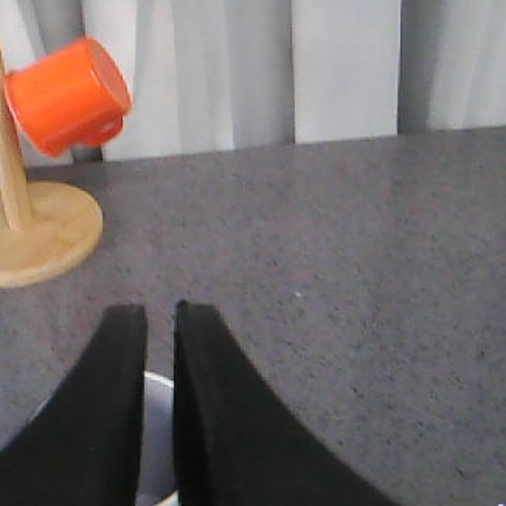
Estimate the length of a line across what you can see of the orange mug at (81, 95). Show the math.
Real size: about 8.5 cm
Opposite edges: (21, 125), (121, 76)
Apparent size = sqrt((121 - 21)^2 + (125 - 76)^2) = 111 px
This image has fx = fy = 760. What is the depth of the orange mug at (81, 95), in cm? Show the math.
Depth = focal length * real size / apparent size = 760 * 8.5 / 111 = 58.2 cm
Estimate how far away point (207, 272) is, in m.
0.576
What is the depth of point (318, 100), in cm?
70.1
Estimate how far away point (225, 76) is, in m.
0.692
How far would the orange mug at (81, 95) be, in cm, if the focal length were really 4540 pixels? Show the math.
Depth = focal length * real size / apparent size = 4540 * 8.5 / 111 = 347.7 cm
